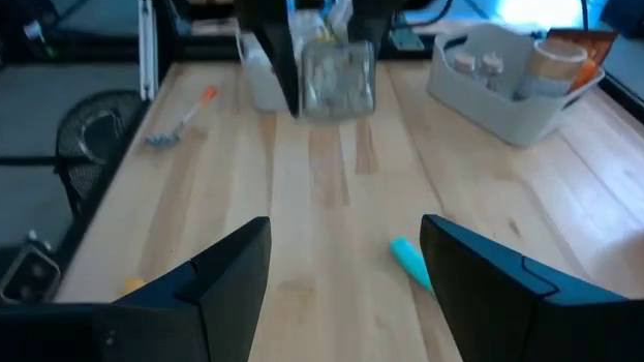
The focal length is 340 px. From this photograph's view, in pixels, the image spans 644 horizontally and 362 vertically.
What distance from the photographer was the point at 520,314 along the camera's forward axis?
6.3 cm

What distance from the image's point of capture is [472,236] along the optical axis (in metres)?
0.087

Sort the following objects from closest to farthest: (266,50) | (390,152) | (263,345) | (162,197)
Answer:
1. (266,50)
2. (263,345)
3. (162,197)
4. (390,152)

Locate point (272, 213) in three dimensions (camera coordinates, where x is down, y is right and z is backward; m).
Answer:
(0.035, -0.053, -0.365)

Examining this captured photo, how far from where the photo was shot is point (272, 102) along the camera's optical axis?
0.477 m

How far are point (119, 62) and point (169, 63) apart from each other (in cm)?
9.8

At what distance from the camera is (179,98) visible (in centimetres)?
50.9

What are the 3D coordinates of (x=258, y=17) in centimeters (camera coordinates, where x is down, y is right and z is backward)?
(-9.9, -3.8, -20.1)

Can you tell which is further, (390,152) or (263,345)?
(390,152)

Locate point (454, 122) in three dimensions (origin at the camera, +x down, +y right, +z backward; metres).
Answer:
(-0.084, 0.190, -0.484)

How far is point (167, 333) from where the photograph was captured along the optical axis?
0.048 metres

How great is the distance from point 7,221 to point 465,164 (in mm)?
1674

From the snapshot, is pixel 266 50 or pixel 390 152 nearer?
pixel 266 50

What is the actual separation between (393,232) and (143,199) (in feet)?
0.903

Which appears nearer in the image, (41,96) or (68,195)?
(68,195)

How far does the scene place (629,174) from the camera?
41.9cm

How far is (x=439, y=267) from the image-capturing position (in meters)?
0.094

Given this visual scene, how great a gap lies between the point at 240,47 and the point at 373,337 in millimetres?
404

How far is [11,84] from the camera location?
6.570 feet

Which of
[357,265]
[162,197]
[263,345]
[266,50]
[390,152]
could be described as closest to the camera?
[266,50]

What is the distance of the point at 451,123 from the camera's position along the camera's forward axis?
482 millimetres

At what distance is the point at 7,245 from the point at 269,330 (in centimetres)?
22.0

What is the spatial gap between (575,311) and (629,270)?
38.5cm
